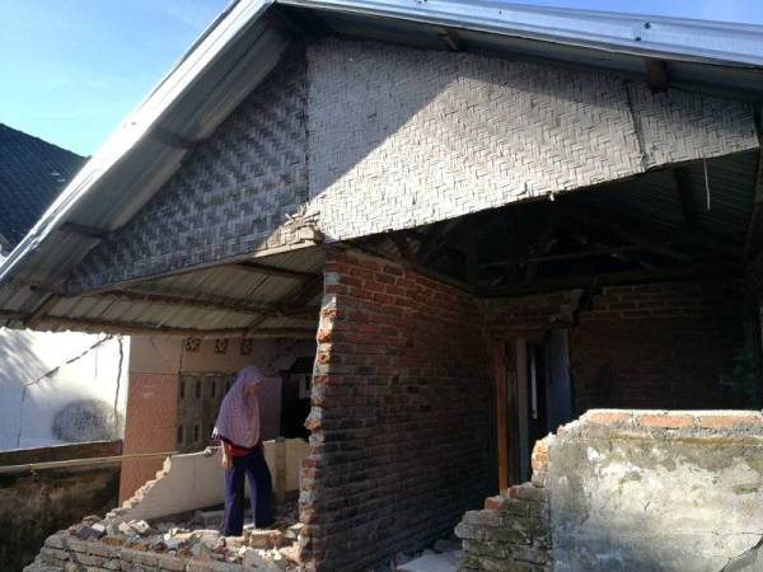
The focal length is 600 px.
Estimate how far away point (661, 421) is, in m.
2.629
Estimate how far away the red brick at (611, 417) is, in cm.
278.5
